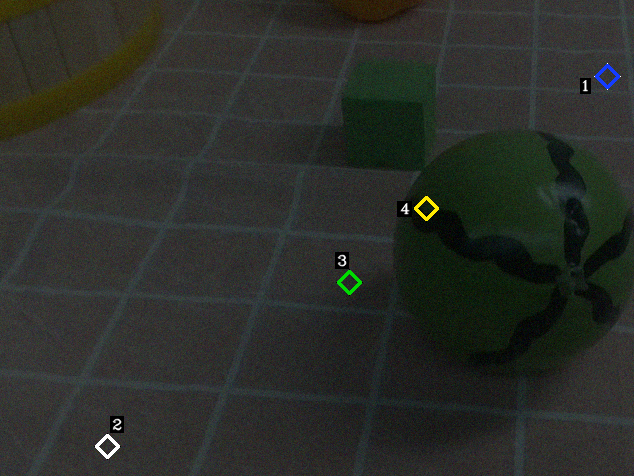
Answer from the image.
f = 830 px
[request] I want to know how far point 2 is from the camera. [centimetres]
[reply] 27.4
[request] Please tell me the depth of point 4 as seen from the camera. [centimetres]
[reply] 24.1
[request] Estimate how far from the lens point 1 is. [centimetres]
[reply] 41.0
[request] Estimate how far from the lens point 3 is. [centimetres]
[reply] 31.9
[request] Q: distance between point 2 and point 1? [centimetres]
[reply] 29.2
